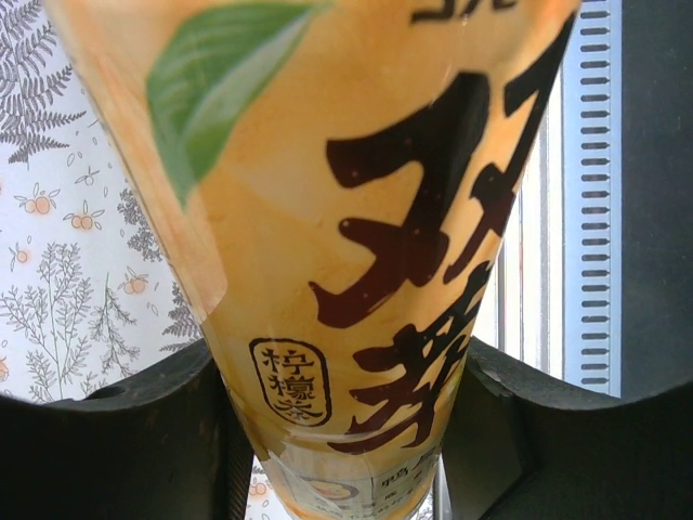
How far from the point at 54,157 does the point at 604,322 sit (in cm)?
42.1

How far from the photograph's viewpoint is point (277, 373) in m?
0.07

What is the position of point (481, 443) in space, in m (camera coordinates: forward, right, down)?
(0.083, 0.027, 0.036)

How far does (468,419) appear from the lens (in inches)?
3.54

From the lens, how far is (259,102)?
42 millimetres

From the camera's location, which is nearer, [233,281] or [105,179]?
[233,281]

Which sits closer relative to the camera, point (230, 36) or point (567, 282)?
point (230, 36)

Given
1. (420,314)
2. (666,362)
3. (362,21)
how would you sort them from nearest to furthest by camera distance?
(362,21) → (420,314) → (666,362)

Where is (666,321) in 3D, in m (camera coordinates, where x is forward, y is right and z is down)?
(0.297, 0.229, 0.043)

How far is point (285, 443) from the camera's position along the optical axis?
0.09m

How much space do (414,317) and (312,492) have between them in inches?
2.50

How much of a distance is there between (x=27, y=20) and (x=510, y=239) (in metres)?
0.39

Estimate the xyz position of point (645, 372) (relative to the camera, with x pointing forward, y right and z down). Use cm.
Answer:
(30.0, 21.7, 7.9)

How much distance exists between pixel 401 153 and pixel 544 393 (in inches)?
2.09

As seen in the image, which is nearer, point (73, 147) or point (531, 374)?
point (531, 374)

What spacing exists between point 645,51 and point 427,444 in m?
0.33

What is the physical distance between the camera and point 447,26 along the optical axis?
0.04 meters

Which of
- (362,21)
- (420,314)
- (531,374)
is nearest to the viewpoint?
(362,21)

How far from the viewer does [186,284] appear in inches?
2.49

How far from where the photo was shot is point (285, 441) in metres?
0.09

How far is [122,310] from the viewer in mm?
319

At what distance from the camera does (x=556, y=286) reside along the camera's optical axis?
11.81 inches

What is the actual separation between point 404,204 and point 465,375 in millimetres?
55
